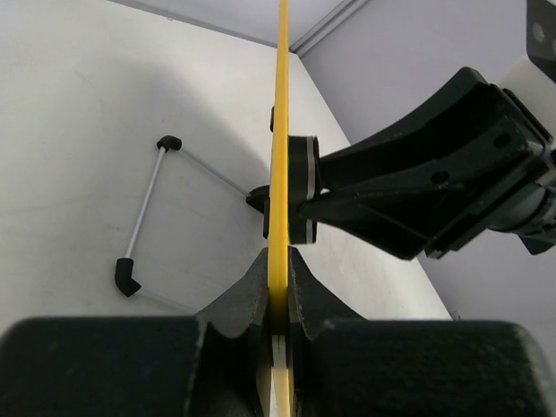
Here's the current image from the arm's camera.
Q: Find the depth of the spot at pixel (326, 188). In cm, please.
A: Approx. 23.6 centimetres.
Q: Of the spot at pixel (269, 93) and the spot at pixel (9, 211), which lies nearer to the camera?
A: The spot at pixel (9, 211).
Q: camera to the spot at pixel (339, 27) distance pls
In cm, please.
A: Approx. 77.8 centimetres.
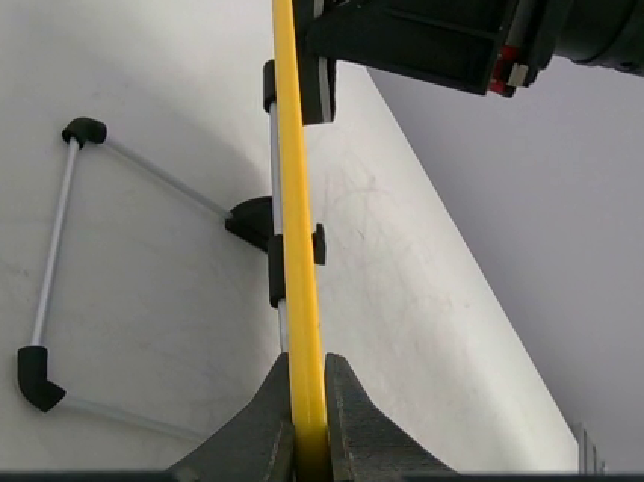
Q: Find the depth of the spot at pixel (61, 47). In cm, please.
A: Approx. 33.9 centimetres.
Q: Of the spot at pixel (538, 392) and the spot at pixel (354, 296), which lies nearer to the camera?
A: The spot at pixel (354, 296).
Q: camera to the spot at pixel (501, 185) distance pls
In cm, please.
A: Approx. 80.7 centimetres.
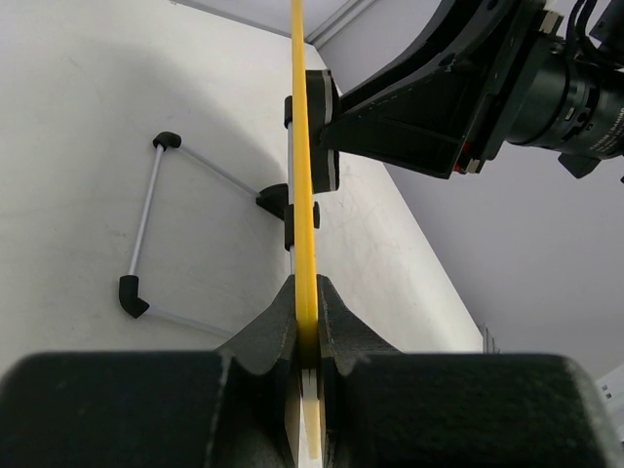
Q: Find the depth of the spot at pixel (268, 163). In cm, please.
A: Approx. 43.1 centimetres.
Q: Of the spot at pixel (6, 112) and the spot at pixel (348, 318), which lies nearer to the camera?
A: The spot at pixel (348, 318).
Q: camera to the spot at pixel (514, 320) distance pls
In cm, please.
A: Approx. 82.4 centimetres.
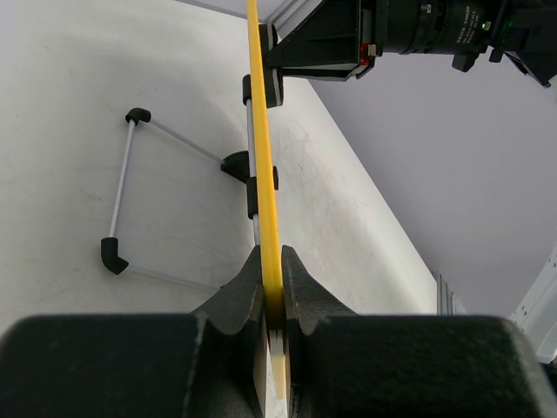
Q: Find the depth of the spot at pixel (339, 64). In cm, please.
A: Approx. 29.8 centimetres.
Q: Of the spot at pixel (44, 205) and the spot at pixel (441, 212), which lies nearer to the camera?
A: The spot at pixel (44, 205).
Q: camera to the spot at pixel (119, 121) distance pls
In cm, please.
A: Approx. 29.8 centimetres.
